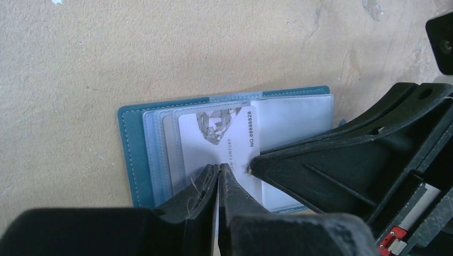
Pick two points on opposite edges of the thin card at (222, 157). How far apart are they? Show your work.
Real size ≈ 5.2 cm
Opposite edges: (183, 162), (259, 153)
Apparent size = √((259 - 183)² + (162 - 153)²) = 77 px
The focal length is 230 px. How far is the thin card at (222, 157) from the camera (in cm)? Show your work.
Distance from the camera = focal length × real size / apparent size = 230 × 5.2 / 77 = 15.5 cm
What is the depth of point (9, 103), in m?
0.11
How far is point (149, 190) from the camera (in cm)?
14.6
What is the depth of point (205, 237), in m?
0.08
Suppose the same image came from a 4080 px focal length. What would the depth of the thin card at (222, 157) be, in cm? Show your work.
Distance from the camera = focal length × real size / apparent size = 4080 × 5.2 / 77 = 275.5 cm
